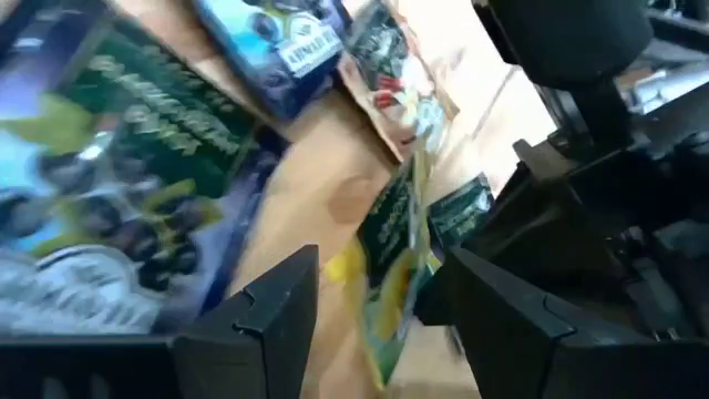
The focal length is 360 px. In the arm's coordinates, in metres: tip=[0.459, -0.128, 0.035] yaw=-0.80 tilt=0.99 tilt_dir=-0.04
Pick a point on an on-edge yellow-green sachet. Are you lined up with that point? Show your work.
On-edge yellow-green sachet: at (390, 261)
Spot straight below the gripper: (339, 270)
Gap right in the picture ≈ 0.019 m
Gap up in the picture ≈ 0.004 m
Picture right, in the arm's axes = (cos(yaw), sin(yaw)) = (cos(-0.80), sin(-0.80)) = (0.697, -0.717)
Picture up, in the arm's axes = (-sin(yaw), cos(yaw)) = (0.717, 0.697)
Move = gap right * picture right + gap up * picture up = 0.019 * (0.697, -0.717) + 0.004 * (0.717, 0.697) = (0.016, -0.011) m
New position = tip + move = (0.459, -0.128) + (0.016, -0.011) = (0.475, -0.139) m
Length of the move = sqrt(0.016^2 + (-0.011)^2) = 0.019 m
Lined up (within 0.02 m)? 0.019 < 0.02, so yes
